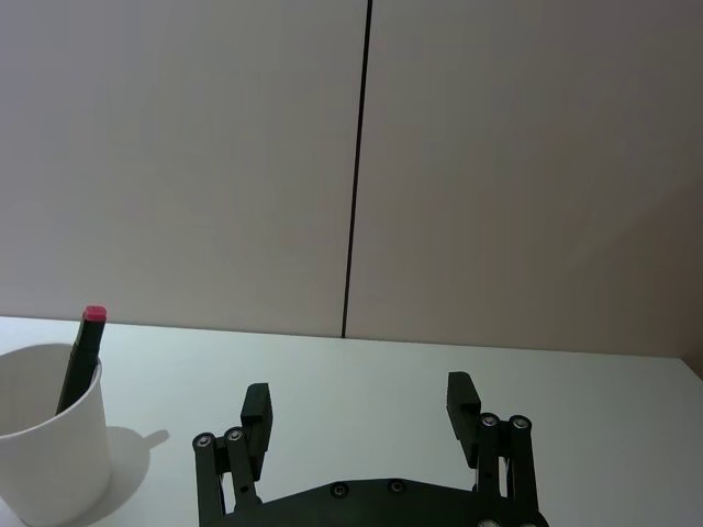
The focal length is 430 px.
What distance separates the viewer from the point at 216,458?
142 millimetres

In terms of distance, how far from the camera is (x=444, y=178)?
1.393 ft

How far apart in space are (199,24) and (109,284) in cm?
29.7

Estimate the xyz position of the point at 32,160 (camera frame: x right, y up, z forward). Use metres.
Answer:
(-0.317, 0.103, 0.429)

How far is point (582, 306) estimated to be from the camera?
0.49 meters

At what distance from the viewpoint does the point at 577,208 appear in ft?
1.42

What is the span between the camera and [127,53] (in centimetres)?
38.1

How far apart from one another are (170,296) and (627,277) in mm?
510

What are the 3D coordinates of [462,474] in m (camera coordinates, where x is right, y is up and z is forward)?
(0.098, -0.181, 0.369)

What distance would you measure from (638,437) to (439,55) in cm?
40.9

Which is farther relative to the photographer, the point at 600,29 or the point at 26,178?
the point at 26,178

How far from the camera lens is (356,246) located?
461 millimetres

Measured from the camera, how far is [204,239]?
18.20 inches

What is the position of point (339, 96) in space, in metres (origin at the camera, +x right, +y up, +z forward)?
(-0.008, 0.153, 0.393)

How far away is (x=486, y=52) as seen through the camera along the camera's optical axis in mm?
373

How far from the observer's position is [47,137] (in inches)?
16.43

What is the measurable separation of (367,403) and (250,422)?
0.29 metres

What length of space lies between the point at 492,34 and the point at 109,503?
1.596ft

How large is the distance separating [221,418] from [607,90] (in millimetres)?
460

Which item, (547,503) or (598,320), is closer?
(547,503)

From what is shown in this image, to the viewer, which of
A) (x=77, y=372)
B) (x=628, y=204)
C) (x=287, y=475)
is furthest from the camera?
(x=628, y=204)

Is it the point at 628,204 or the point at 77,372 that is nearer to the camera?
the point at 77,372

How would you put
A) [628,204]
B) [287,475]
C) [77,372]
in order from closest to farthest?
[77,372] < [287,475] < [628,204]
